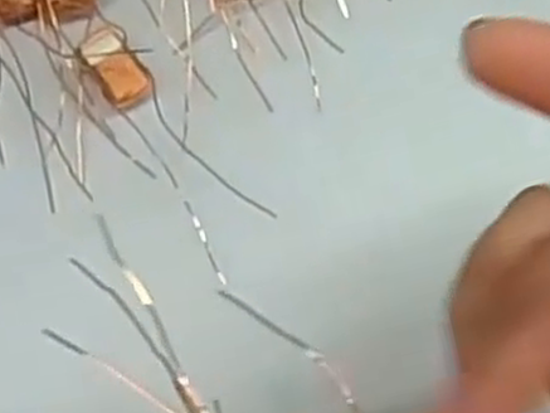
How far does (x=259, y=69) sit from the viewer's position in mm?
336

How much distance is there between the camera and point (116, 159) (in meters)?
0.335

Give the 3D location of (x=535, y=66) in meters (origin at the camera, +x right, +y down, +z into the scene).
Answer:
(0.044, -0.024, 0.159)

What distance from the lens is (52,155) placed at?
33.7cm

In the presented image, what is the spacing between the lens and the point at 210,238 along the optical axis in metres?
0.319

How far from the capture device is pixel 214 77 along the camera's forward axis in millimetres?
333

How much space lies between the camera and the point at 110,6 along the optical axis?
13.62 inches

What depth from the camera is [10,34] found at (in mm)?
341

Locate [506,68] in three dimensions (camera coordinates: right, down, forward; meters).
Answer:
(0.039, -0.023, 0.159)

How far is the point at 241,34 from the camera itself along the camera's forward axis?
33.8 centimetres

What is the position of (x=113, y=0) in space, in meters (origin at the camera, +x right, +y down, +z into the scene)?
(-0.056, -0.072, 0.345)

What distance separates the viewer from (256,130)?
0.331 m

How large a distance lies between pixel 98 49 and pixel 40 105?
3.2cm
